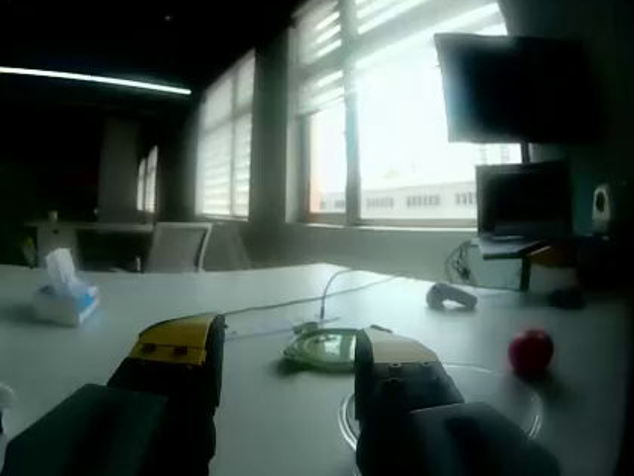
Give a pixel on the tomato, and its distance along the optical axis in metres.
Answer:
(530,352), 0.333 metres

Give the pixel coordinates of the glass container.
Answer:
[501,393]

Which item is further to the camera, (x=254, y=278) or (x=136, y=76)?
(x=136, y=76)

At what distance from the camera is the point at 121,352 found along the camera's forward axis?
1.288ft

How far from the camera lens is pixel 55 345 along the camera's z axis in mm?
345

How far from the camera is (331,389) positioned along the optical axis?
0.38 meters

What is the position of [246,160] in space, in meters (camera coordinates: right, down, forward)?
(-0.704, -0.767, 3.089)

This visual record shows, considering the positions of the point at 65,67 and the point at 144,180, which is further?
the point at 144,180

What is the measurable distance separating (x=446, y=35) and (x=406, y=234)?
0.98 metres

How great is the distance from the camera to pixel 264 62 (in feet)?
8.97

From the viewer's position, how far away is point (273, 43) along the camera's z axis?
8.544 ft

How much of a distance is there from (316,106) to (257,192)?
97.4 centimetres

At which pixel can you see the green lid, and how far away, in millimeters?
(323, 349), 499 millimeters

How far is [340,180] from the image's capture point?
2123 mm

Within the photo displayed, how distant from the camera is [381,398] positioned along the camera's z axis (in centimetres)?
7.6

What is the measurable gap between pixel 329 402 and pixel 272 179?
2.40 metres

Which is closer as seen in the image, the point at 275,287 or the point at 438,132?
the point at 275,287

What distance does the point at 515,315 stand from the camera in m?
0.59

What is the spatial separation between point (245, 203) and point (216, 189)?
2.616 feet

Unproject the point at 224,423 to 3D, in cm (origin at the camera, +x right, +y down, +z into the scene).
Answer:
(-8.8, 19.7, 28.2)
